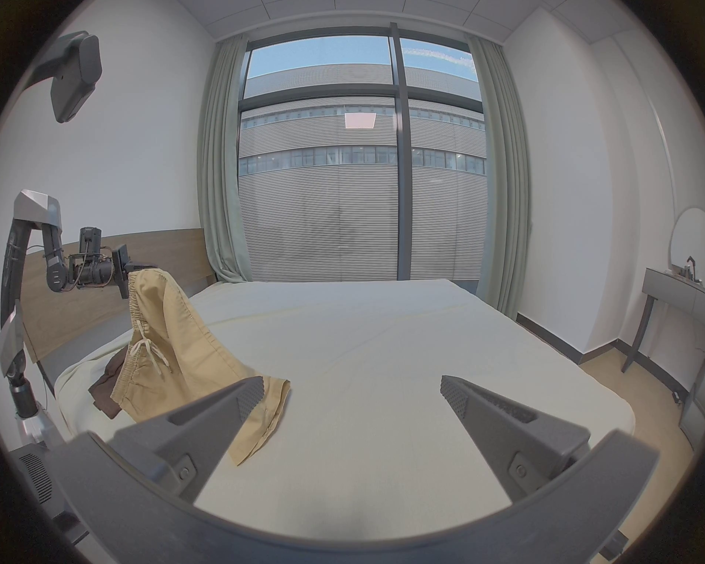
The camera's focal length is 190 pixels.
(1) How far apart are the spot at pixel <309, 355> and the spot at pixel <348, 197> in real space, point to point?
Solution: 125.6 cm
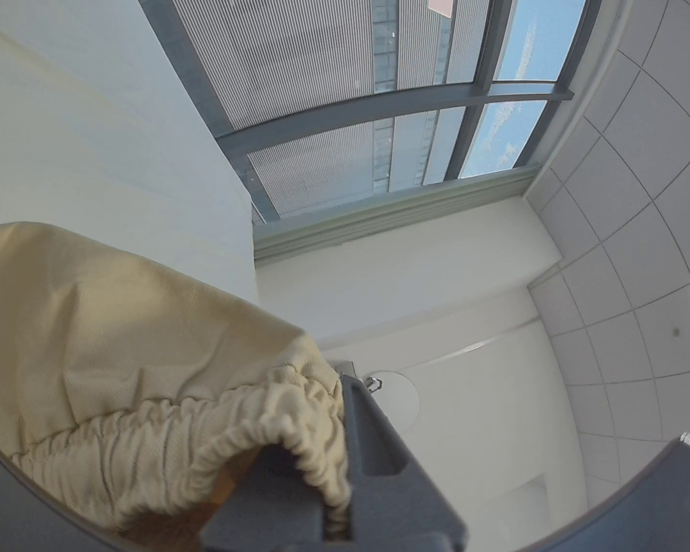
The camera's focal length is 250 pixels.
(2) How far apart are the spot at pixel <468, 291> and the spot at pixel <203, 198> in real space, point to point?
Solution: 199.4 cm
